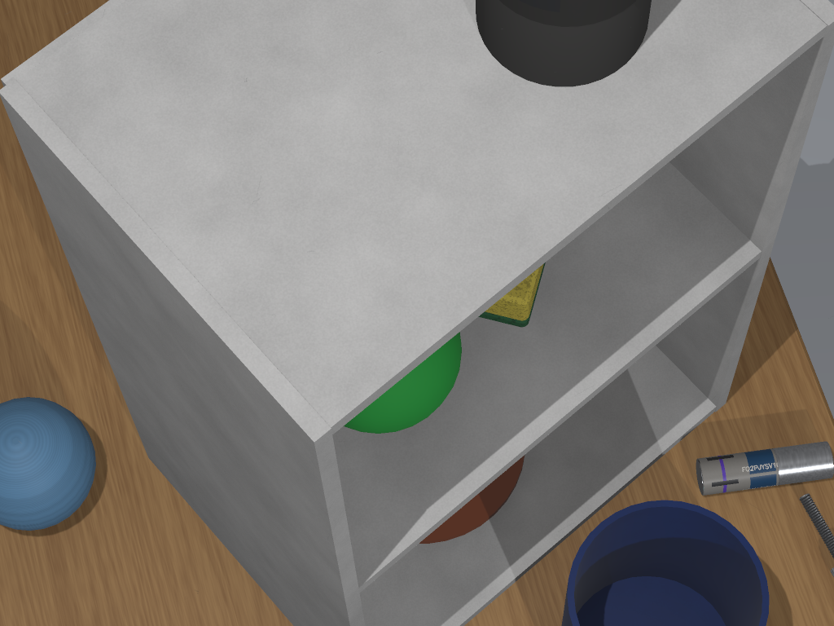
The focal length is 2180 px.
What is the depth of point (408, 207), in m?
0.725
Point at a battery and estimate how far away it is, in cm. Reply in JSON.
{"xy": [765, 468], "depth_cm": 106.4}
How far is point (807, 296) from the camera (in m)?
1.841
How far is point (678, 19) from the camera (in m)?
0.751
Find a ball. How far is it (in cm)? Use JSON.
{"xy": [42, 463], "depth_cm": 102.9}
